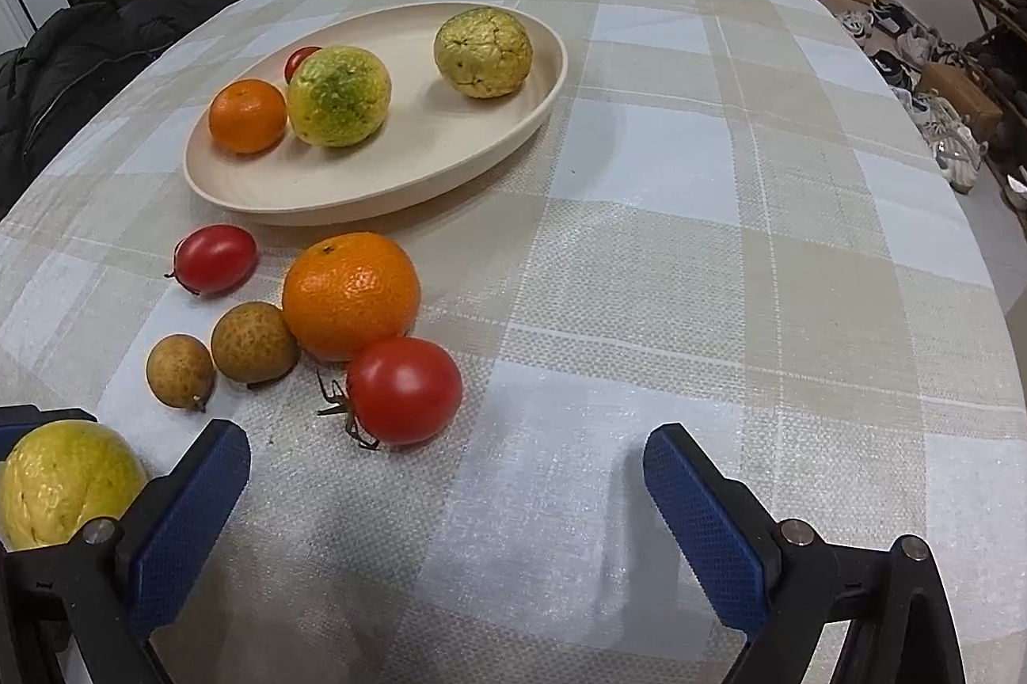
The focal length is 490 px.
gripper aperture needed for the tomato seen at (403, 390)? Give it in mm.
That'd be about 32 millimeters.
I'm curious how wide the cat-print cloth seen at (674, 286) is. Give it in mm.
The camera can't see the cat-print cloth from here.
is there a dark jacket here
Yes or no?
Yes
